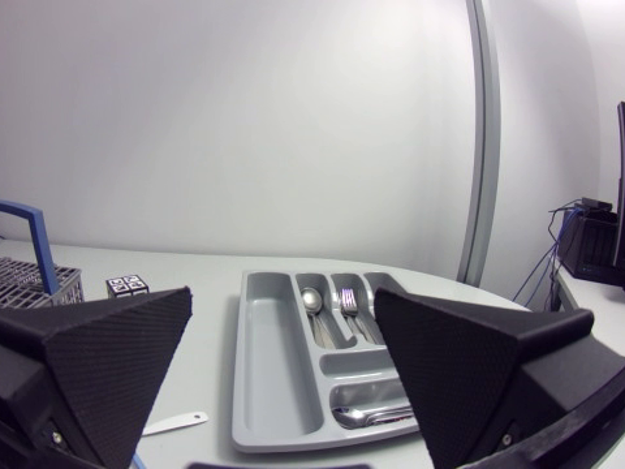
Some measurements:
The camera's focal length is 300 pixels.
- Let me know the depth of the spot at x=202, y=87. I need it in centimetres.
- 67.0 cm.
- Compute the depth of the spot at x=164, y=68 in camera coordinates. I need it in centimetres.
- 63.2 cm.
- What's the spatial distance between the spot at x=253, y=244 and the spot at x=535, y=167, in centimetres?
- 112.2 cm.
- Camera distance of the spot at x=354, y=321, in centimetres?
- 48.5 cm.
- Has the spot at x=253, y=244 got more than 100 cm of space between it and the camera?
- No.
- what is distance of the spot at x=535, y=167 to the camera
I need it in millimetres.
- 929 mm.
